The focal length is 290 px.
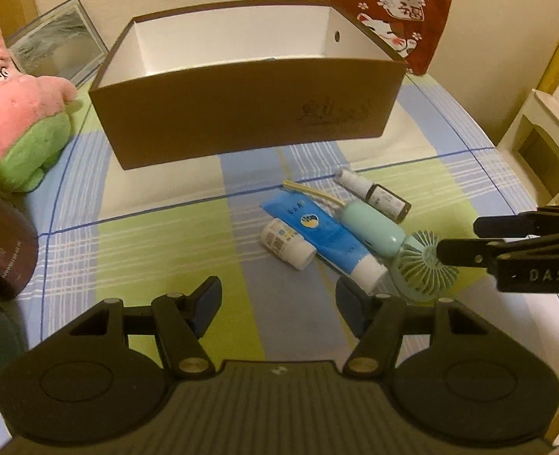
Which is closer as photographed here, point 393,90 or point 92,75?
point 393,90

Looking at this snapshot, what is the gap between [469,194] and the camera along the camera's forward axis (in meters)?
0.32

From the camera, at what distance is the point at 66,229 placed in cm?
26.6

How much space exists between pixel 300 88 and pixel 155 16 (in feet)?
0.98

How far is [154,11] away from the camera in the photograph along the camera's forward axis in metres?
0.44

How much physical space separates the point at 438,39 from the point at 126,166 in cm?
55.6

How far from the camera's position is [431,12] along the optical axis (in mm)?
351

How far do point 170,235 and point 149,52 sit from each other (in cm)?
34.4

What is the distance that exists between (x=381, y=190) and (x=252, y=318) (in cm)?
18.1

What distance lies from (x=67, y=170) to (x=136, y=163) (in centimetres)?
11.6

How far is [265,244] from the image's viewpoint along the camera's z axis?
26.3cm

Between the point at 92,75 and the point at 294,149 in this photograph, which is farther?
the point at 92,75

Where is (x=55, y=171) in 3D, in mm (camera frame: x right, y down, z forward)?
(-305, -71, 303)

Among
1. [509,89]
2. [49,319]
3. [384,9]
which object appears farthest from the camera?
[509,89]

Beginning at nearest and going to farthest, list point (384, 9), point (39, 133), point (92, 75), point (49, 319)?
point (49, 319) → point (39, 133) → point (384, 9) → point (92, 75)

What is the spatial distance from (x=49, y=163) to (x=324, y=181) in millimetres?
368

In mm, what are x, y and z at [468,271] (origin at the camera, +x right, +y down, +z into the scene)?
(206, 50, 265)

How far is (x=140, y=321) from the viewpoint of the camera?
0.09 metres

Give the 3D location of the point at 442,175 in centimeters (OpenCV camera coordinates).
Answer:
(21.7, -6.7, 33.8)

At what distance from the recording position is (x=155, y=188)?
30.2 cm

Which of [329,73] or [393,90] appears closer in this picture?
[329,73]

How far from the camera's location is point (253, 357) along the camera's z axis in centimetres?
21.9

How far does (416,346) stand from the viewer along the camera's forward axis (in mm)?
219
